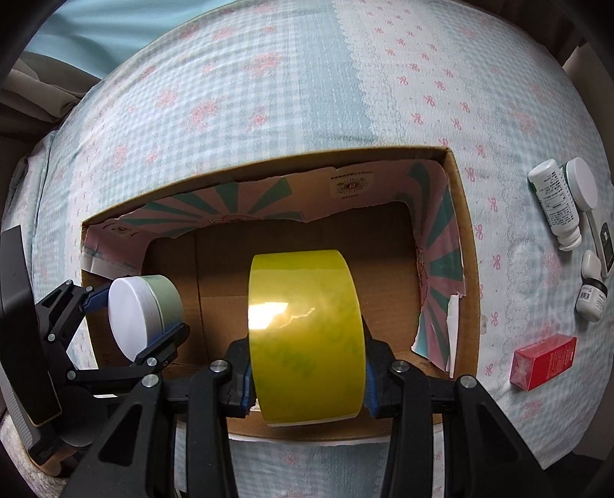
farther from viewpoint the spot at (422, 189) vs the box at (466, 245) - The spot at (422, 189).
farther from viewpoint the jar at (141, 318) vs the tape roll at (305, 325) - The jar.
farther from viewpoint the spot at (447, 373) vs the spot at (251, 342) - The spot at (447, 373).
farther from viewpoint the spot at (418, 361) vs the spot at (408, 272) - The spot at (408, 272).
farther from viewpoint the spot at (377, 122) vs the spot at (460, 234) - The spot at (377, 122).
